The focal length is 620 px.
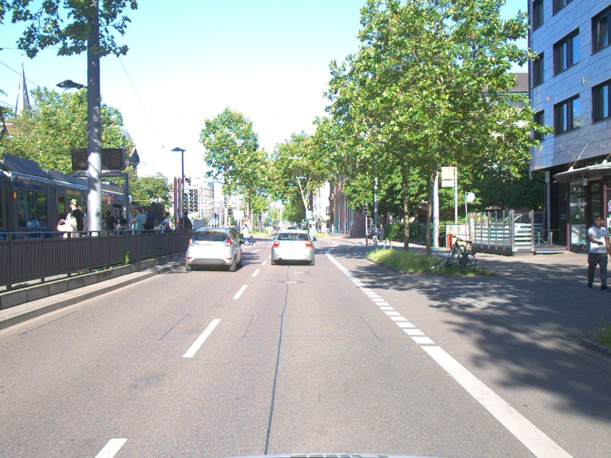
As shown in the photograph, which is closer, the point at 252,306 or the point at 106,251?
the point at 252,306

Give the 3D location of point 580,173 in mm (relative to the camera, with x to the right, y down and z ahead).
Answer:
(11841, -2280, 26512)

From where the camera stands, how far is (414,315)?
1121 centimetres

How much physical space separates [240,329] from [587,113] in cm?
2456

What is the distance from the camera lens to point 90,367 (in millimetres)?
6821

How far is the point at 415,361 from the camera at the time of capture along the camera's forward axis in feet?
24.0

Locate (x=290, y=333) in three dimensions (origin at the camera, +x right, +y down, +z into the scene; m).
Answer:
(-0.22, 1.48, 9.17)

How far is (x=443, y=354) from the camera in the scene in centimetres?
768

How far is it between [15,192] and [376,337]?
1440 centimetres

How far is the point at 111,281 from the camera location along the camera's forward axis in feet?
52.2

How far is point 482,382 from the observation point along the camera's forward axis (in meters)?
6.33

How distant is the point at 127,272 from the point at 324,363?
37.9 ft

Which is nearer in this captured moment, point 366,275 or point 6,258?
point 6,258

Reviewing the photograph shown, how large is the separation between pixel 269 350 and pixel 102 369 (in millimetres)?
2127

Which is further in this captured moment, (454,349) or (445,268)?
(445,268)

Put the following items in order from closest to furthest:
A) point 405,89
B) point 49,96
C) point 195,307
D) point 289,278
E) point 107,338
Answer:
1. point 107,338
2. point 195,307
3. point 289,278
4. point 405,89
5. point 49,96

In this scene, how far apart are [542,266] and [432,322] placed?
13.3 m

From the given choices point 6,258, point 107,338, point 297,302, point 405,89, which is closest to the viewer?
point 107,338

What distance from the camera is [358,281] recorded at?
18098mm

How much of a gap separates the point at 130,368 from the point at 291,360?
71.9 inches

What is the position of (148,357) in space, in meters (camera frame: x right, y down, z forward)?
(-1.89, 1.48, 7.44)

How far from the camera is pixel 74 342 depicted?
8.28m

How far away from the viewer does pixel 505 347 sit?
322 inches
